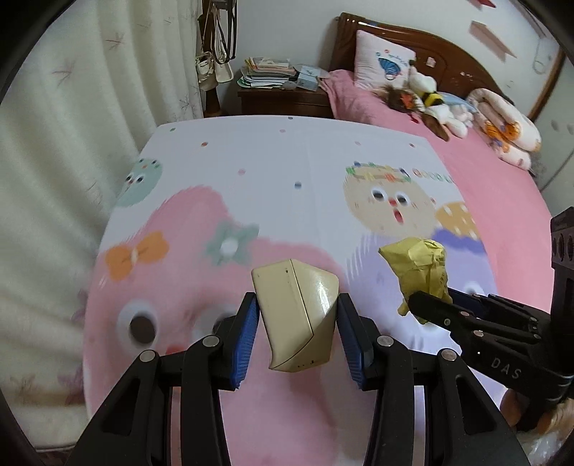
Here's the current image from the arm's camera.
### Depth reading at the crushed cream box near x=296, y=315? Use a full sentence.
Seen from the camera, the crushed cream box near x=296, y=315 lies at a depth of 10.3 centimeters.

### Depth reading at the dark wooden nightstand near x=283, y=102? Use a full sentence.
Seen from the camera, the dark wooden nightstand near x=283, y=102 lies at a depth of 93.5 centimeters.

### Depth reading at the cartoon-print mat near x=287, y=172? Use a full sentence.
Seen from the camera, the cartoon-print mat near x=287, y=172 lies at a depth of 31.7 centimeters.

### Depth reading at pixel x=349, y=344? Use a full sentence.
Seen from the camera, pixel x=349, y=344 lies at a depth of 8.2 centimeters.

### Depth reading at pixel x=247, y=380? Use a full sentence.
Seen from the camera, pixel x=247, y=380 lies at a depth of 17.9 centimeters.

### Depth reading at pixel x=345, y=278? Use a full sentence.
Seen from the camera, pixel x=345, y=278 lies at a depth of 24.1 centimeters.

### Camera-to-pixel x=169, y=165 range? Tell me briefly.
The camera sees pixel x=169, y=165 at a depth of 30.9 centimeters.

